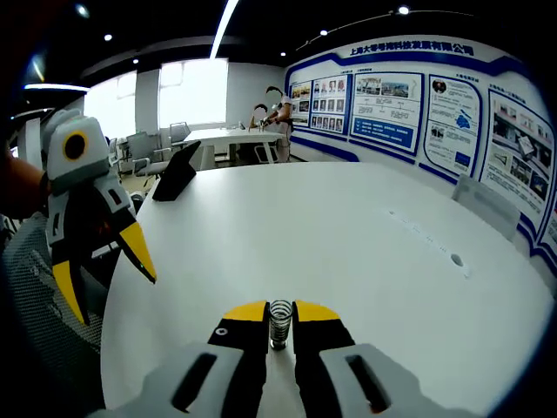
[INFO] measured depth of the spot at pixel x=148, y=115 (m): 3.0
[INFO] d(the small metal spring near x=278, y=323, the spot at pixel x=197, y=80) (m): 4.8
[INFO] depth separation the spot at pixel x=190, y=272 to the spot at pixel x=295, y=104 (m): 3.6
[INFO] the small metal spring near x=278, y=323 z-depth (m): 0.1
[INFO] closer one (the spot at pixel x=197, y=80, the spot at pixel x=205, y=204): spot at pixel x=205, y=204
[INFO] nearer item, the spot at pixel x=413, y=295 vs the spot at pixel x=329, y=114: spot at pixel x=413, y=295
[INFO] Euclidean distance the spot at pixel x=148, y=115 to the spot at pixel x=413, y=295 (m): 5.0
